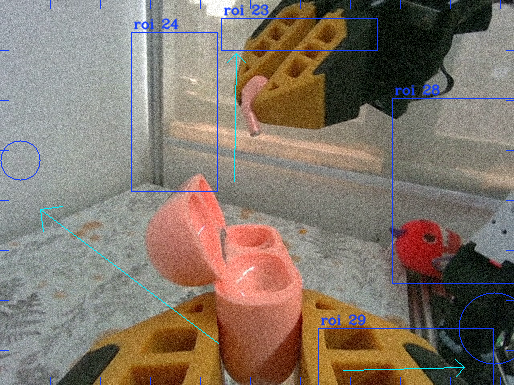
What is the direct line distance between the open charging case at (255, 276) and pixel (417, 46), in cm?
15.8
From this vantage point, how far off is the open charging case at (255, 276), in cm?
7.7
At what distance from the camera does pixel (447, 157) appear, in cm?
71.4
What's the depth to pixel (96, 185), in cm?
79.4
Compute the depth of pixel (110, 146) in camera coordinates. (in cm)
80.8
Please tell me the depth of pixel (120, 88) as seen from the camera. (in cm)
79.6
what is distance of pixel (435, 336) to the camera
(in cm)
46.5
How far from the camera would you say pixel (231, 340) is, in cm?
7.1
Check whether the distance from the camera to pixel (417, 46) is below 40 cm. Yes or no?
Yes
